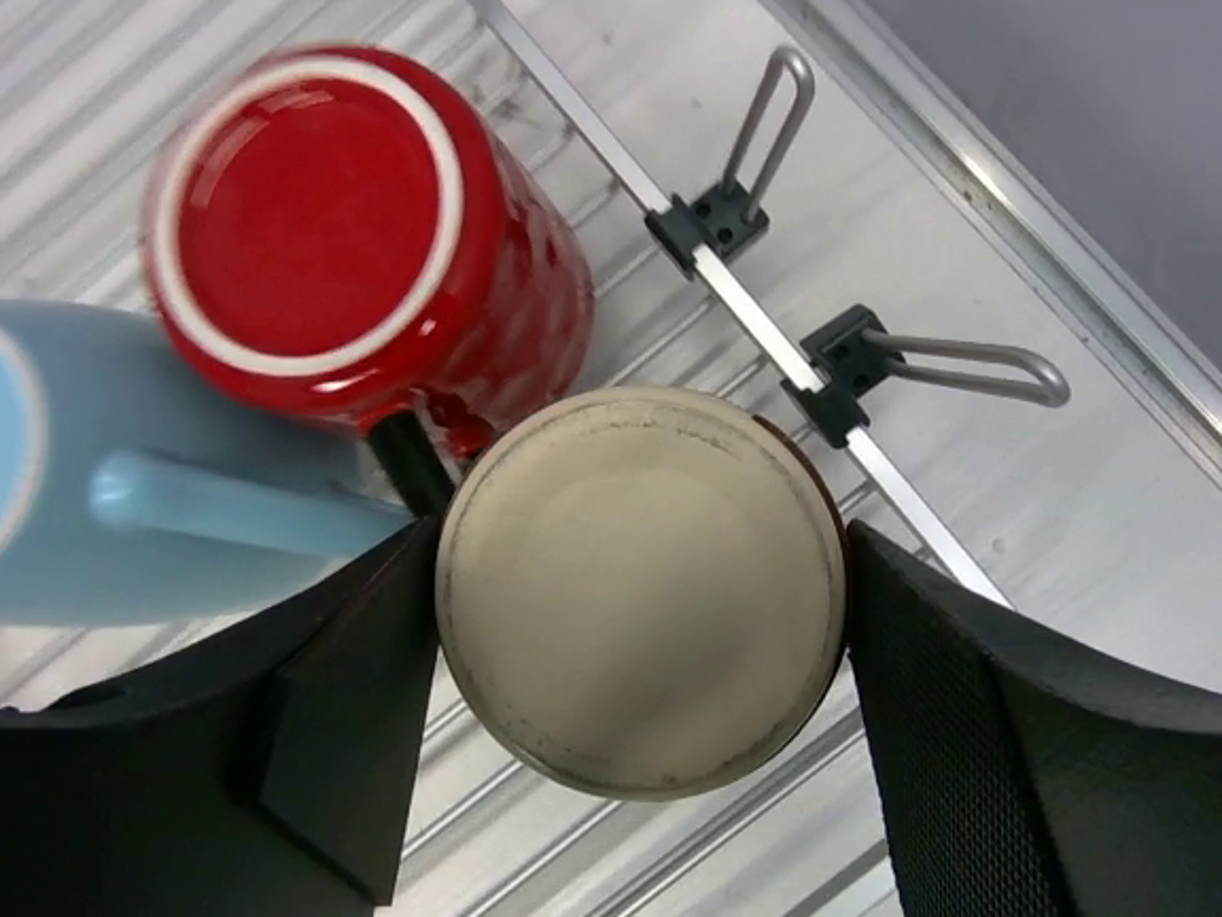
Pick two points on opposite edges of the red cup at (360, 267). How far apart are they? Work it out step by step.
Real size ≈ 7.7 cm
Edge pixels: (219, 386), (504, 148)
Apparent size = √((504 - 219)² + (386 - 148)²) = 371 px
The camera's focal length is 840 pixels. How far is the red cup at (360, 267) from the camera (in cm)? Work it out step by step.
Distance from the camera = focal length × real size / apparent size = 840 × 7.7 / 371 = 17.4 cm
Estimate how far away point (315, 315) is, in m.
0.171
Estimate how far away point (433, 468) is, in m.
0.184
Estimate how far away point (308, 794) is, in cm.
8.8
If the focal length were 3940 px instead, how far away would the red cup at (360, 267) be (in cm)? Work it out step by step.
Distance from the camera = focal length × real size / apparent size = 3940 × 7.7 / 371 = 81.8 cm
